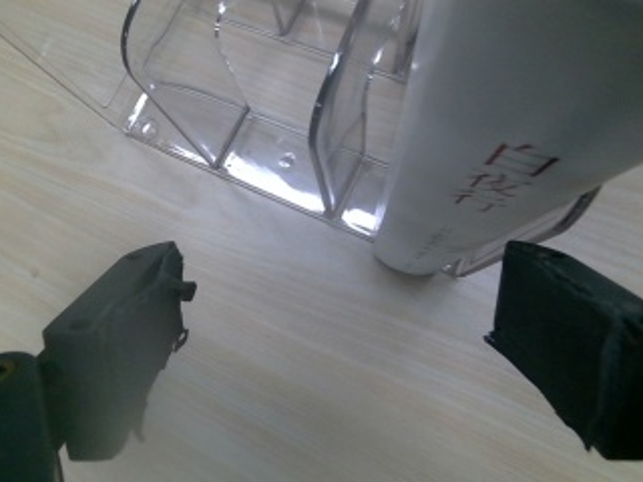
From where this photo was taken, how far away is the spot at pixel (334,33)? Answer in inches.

Around 11.2 in.

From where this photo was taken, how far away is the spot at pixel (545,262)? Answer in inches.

Around 3.4 in.

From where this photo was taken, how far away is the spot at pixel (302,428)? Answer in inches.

Around 9.4 in.

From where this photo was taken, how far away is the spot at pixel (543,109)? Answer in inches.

Around 2.7 in.

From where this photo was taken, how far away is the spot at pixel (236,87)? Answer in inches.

Around 11.2 in.

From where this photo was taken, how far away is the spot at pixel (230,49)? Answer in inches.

Around 11.4 in.

